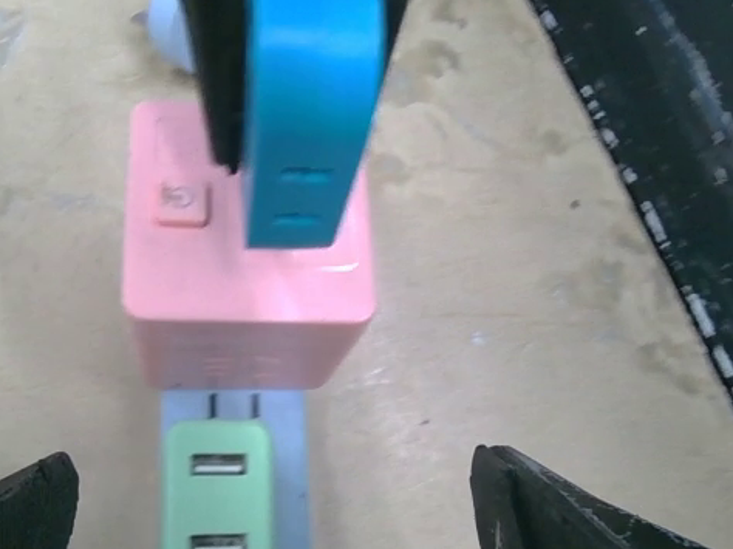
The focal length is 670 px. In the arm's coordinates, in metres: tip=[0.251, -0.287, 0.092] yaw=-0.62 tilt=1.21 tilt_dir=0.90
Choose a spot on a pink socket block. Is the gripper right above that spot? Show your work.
Pink socket block: at (248, 316)
Spot straight below the gripper: (281, 466)
Error right in the picture ≈ -0.010 m
Error up in the picture ≈ 0.031 m
Picture right, in the arm's axes = (cos(yaw), sin(yaw)) = (cos(-0.62), sin(-0.62)) = (0.814, -0.581)
Picture up, in the arm's axes = (-sin(yaw), cos(yaw)) = (0.581, 0.814)
Move = error right × picture right + error up × picture up = -0.010 × (0.814, -0.581) + 0.031 × (0.581, 0.814) = (0.010, 0.031) m
Target = tip + move = (0.251, -0.287) + (0.010, 0.031) = (0.261, -0.256) m
Distance to move = √(0.010² + 0.031²) = 0.033 m
Lined up (within 0.02 m)? 0.033 ≥ 0.02, so no
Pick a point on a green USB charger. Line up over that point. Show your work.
Green USB charger: at (215, 535)
Spot straight below the gripper: (281, 466)
Error right in the picture ≈ -0.015 m
Error up in the picture ≈ -0.015 m
Picture right, in the arm's axes = (cos(yaw), sin(yaw)) = (cos(-0.62), sin(-0.62)) = (0.814, -0.581)
Picture up, in the arm's axes = (-sin(yaw), cos(yaw)) = (0.581, 0.814)
Move = error right × picture right + error up × picture up = -0.015 × (0.814, -0.581) + (-0.015) × (0.581, 0.814) = (-0.021, -0.003) m
Target = tip + move = (0.251, -0.287) + (-0.021, -0.003) = (0.230, -0.290) m
Distance to move = √((-0.021)² + (-0.003)²) = 0.021 m
Lined up before moving (within 0.02 m)? 0.021 ≥ 0.02, so no
